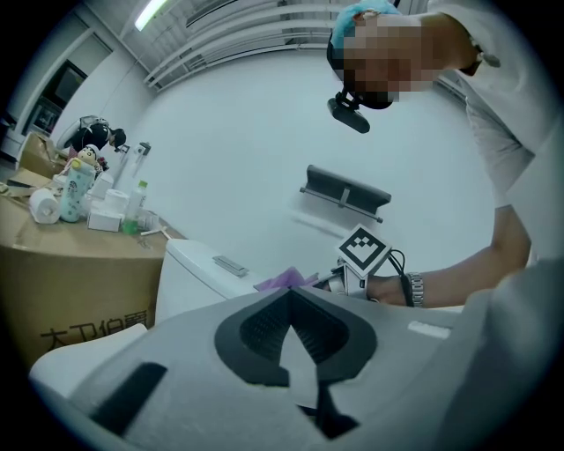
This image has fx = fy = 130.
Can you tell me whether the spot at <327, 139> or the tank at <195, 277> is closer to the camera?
tank at <195, 277>

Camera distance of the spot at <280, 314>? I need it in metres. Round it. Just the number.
0.09

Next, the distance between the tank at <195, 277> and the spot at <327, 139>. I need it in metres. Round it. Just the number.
0.68

